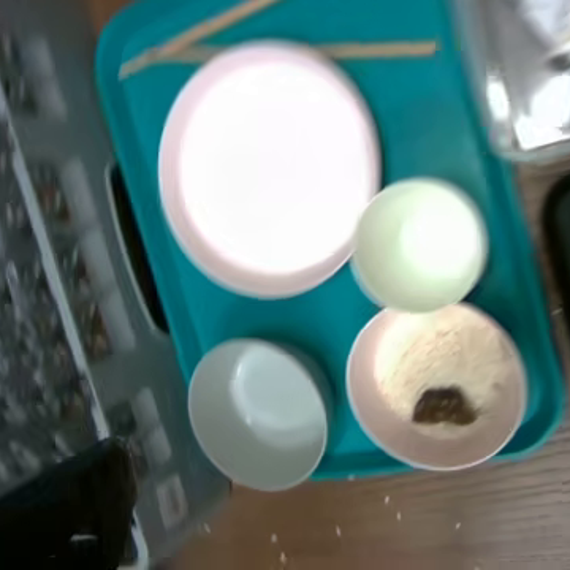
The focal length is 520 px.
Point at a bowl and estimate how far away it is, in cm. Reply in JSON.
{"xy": [258, 396], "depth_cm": 43.9}
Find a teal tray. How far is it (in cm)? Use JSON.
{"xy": [417, 89], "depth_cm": 35.9}
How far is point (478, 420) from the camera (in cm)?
36.4
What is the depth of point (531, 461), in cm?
37.6
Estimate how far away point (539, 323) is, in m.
0.348
